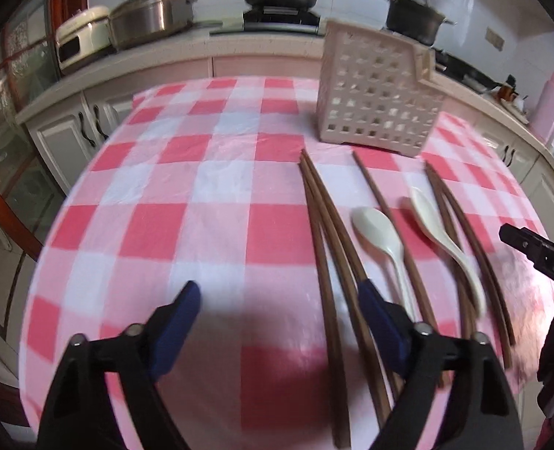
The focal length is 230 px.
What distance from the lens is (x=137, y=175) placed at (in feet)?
0.70

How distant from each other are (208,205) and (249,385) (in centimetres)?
14.5

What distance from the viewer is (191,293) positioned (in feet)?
0.34

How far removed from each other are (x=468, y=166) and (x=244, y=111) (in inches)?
14.69

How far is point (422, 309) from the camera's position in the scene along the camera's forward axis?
13.9 centimetres

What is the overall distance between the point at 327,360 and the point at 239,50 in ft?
1.61

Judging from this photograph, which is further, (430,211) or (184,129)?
(184,129)

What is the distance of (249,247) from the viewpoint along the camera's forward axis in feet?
0.55

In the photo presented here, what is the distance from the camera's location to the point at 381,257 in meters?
0.17

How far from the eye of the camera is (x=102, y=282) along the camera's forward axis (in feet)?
0.46

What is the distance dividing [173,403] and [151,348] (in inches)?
3.13

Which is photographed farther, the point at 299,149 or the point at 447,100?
the point at 447,100

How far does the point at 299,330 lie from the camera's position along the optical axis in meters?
0.13

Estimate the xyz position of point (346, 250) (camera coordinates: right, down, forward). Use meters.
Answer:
(0.054, 0.020, 0.169)

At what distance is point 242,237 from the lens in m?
0.17

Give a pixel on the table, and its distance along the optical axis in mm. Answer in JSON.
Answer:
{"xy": [141, 173], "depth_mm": 215}

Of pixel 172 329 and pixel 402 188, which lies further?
pixel 402 188

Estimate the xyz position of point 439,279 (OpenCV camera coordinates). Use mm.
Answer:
(139, 47, 155)
